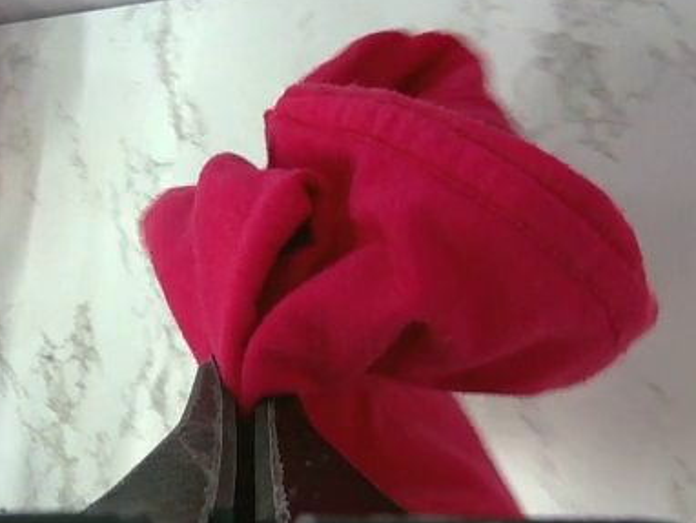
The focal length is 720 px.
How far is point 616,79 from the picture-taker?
359 mm

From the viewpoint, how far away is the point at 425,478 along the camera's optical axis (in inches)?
5.91

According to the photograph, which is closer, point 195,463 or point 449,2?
point 195,463

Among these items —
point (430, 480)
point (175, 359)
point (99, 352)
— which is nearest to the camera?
point (430, 480)

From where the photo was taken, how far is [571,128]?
14.43 inches

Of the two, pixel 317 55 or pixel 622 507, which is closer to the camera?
pixel 622 507

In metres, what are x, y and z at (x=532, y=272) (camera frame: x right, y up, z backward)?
(0.032, -0.002, -0.129)

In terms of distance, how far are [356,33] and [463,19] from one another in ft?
0.208

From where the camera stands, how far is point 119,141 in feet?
1.647

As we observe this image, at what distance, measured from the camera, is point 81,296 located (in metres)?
0.509

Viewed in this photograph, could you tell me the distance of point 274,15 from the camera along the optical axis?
449 mm

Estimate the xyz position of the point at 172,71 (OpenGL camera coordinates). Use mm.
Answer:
(-121, 131, -484)

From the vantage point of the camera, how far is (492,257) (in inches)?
4.99

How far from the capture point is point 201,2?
47.6 cm

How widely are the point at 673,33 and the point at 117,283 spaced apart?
36.5 cm

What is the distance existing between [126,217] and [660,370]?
34.5 cm

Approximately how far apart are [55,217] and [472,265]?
0.471 m

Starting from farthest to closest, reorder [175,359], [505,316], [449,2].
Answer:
1. [175,359]
2. [449,2]
3. [505,316]

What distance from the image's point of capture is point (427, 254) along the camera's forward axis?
0.123m

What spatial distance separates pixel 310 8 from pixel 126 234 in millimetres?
197

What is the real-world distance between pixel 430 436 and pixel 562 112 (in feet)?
0.833

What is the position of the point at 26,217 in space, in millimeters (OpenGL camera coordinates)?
(-256, 35, -542)

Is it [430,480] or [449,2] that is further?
[449,2]
